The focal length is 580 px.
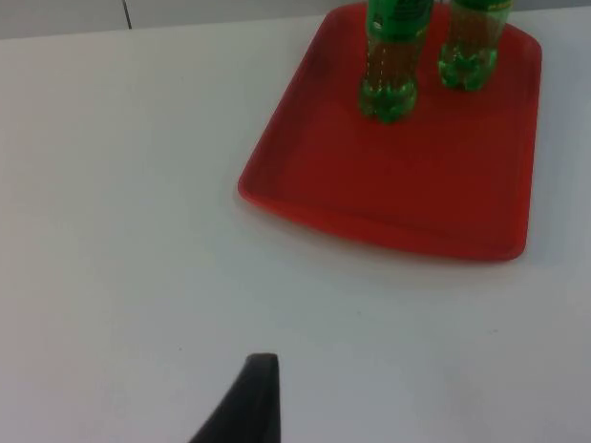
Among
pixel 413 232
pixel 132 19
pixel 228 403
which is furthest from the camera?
pixel 132 19

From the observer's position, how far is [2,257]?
49.7 cm

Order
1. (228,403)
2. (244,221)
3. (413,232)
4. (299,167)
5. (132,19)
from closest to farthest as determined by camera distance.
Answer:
1. (228,403)
2. (413,232)
3. (244,221)
4. (299,167)
5. (132,19)

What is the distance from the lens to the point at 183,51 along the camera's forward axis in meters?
0.701

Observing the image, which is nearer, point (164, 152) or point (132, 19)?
point (164, 152)

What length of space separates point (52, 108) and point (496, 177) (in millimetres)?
459

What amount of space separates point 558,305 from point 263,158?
0.286 m

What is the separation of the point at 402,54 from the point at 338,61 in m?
0.139

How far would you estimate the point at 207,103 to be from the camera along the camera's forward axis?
0.635m

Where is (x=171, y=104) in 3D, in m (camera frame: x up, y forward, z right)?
(0.126, 0.634, -0.133)

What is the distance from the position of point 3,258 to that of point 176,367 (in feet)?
0.612

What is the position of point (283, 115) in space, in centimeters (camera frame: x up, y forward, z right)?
(10.9, 60.1, -1.3)

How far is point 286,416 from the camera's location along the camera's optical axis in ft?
1.338

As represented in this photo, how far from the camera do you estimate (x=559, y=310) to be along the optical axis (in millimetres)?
465

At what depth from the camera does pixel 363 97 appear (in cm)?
61.0

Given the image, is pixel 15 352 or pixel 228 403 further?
pixel 15 352

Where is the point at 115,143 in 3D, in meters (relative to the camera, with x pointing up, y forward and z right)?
(0.078, 0.592, -0.181)

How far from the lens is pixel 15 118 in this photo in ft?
2.018

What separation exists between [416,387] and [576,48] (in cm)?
49.9

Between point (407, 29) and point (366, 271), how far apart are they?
219 mm

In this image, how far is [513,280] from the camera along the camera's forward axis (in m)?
0.484

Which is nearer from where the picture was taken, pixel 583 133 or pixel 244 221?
pixel 244 221

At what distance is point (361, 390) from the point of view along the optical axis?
16.55 inches
